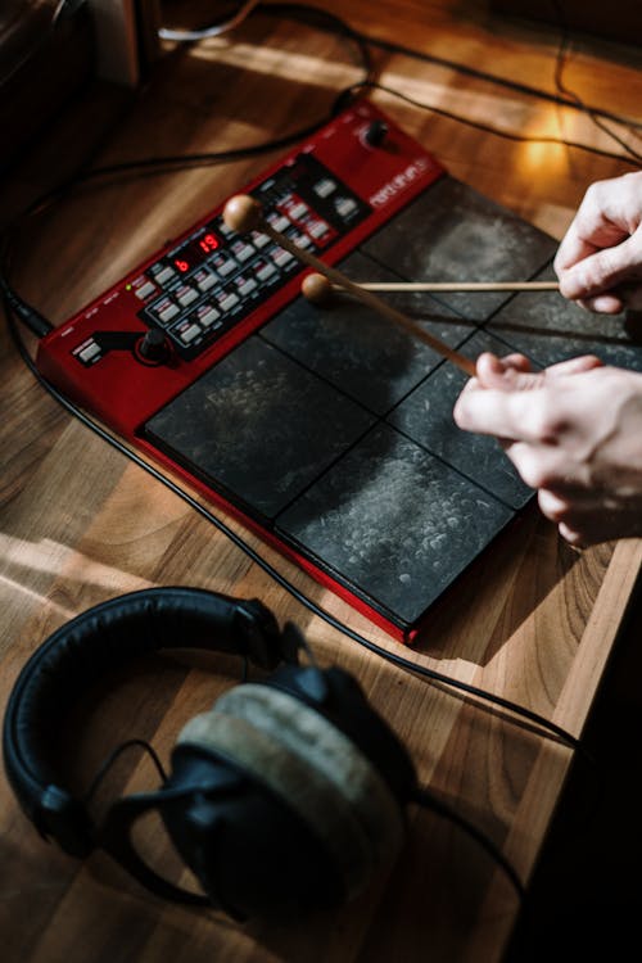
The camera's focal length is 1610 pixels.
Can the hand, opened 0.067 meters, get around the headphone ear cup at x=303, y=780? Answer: no
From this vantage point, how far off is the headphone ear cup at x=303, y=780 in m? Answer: 0.647
